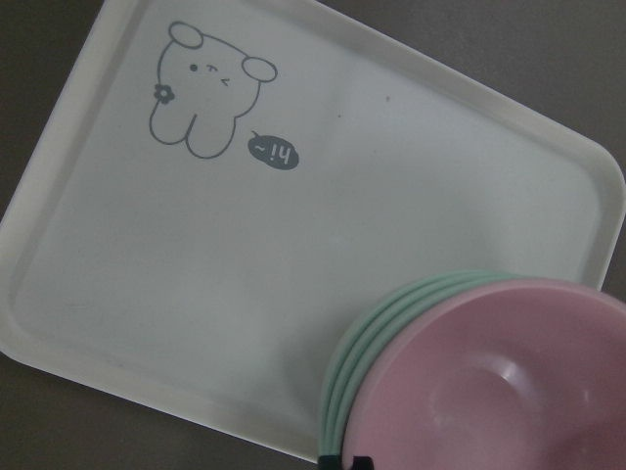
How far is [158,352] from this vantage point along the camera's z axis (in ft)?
0.757

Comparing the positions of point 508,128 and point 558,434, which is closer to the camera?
point 558,434

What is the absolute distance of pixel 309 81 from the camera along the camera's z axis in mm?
248

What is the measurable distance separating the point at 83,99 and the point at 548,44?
0.266m

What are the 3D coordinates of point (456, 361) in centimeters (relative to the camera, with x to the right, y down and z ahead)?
(6.7, 5.9, 21.5)

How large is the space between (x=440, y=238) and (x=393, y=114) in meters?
0.075

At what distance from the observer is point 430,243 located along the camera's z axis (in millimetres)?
258

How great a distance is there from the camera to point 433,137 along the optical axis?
260 mm

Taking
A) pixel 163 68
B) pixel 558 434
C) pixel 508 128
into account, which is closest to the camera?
pixel 558 434

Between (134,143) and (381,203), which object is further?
(381,203)

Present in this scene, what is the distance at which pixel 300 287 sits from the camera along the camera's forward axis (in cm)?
24.4

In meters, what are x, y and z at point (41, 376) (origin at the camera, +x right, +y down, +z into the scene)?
(-0.133, 0.068, 0.221)

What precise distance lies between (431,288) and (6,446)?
0.726ft

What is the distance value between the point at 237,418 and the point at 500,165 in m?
0.203

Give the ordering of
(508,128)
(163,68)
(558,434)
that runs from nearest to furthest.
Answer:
1. (558,434)
2. (163,68)
3. (508,128)

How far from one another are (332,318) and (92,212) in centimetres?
13.4

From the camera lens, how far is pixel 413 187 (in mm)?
257

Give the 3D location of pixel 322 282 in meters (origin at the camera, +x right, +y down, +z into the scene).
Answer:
(0.005, 0.024, 0.246)

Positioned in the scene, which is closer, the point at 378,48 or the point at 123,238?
the point at 123,238

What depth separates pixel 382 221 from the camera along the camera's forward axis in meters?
0.253

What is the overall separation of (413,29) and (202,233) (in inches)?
6.51

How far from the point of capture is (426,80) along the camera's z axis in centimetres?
25.9

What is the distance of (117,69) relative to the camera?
0.231 metres
